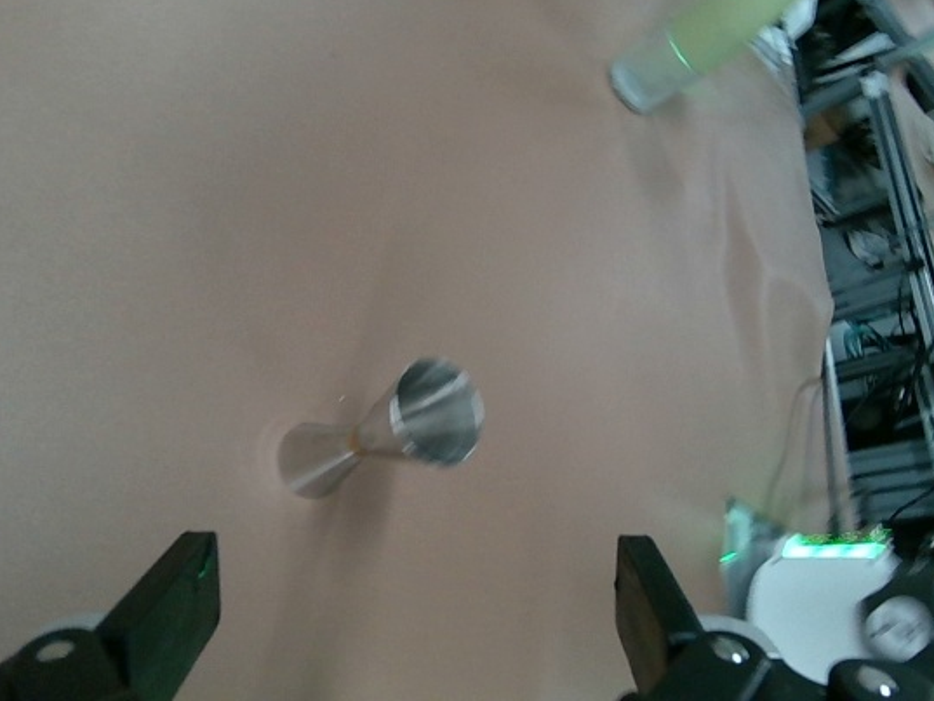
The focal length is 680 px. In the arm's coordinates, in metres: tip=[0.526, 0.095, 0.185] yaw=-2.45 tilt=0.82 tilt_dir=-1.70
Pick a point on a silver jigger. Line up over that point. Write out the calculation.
Silver jigger: pixel (428, 418)
Going straight down, the gripper lands at: (174, 574)
Gap right in the picture ≈ 0.058 m
Gap up in the picture ≈ 0.057 m
Picture right, in the arm's axes = (cos(yaw), sin(yaw)) = (cos(-2.45), sin(-2.45)) = (-0.770, -0.638)
Picture up, in the arm's axes = (-sin(yaw), cos(yaw)) = (0.638, -0.770)
Move = gap right × picture right + gap up × picture up = 0.058 × (-0.770, -0.638) + 0.057 × (0.638, -0.770) = (-0.008, -0.081) m
New position = tip + move = (0.526, 0.095) + (-0.008, -0.081) = (0.518, 0.014) m
Distance to move = √((-0.008)² + (-0.081)²) = 0.081 m
Already lined up (within 0.02 m)? 0.081 ≥ 0.02, so no
